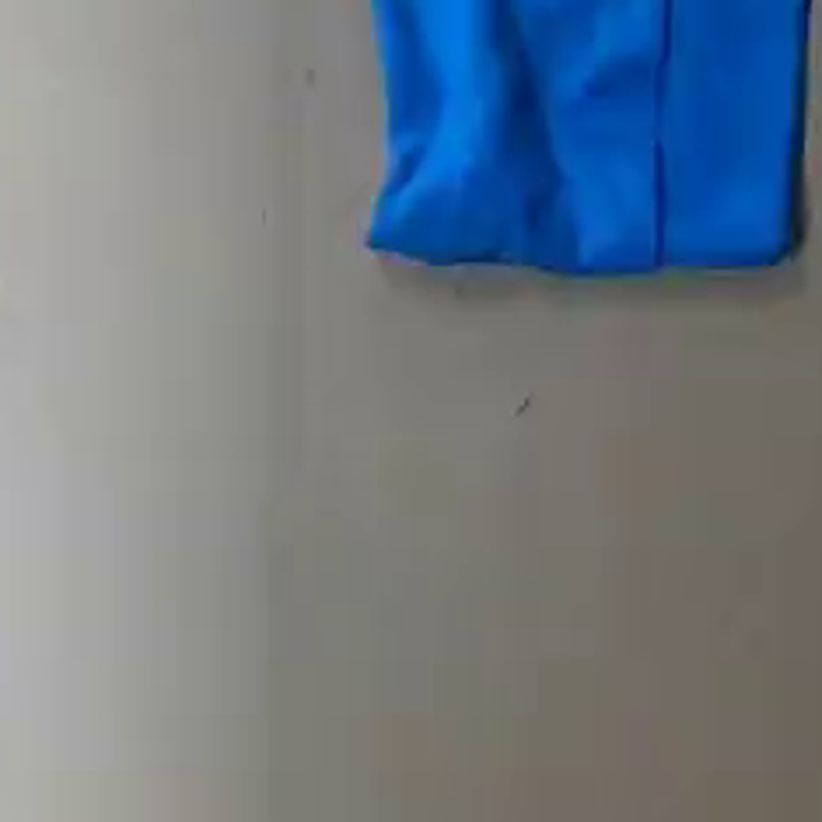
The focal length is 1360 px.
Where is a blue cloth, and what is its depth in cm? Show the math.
Position in the image: (592, 33)
Edge pixels: (377, 25), (804, 15)
Apparent size = sqrt((804 - 377)^2 + (25 - 15)^2) = 427 px
Physical size ≈ 16.6 cm
Distance from the camera = focal length * physical size / apparent size = 1360 * 16.6 / 427 = 52.9 cm
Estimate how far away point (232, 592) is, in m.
0.592
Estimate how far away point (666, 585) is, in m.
0.587
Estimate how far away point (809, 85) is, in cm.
53.6
